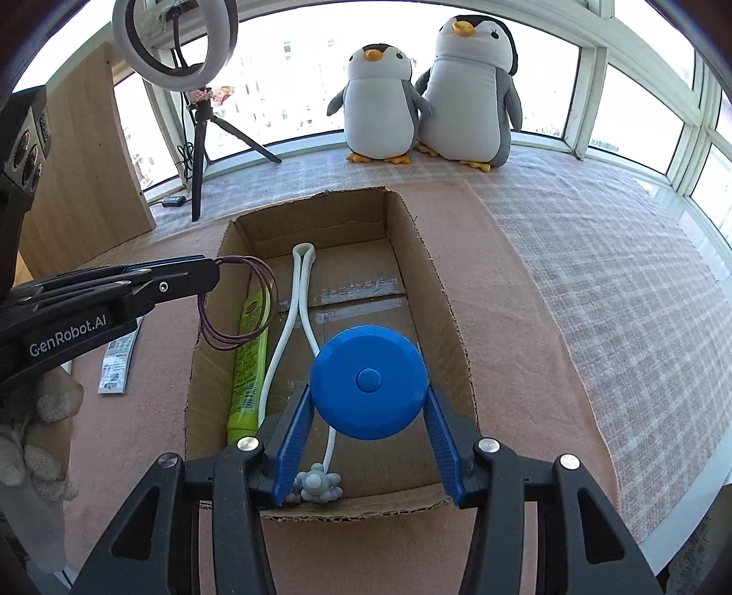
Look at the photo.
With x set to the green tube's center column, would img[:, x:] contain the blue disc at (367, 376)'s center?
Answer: yes
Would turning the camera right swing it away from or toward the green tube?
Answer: away from
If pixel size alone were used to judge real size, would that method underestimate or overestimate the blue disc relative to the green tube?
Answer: overestimate
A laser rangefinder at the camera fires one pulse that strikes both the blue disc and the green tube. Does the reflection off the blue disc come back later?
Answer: no
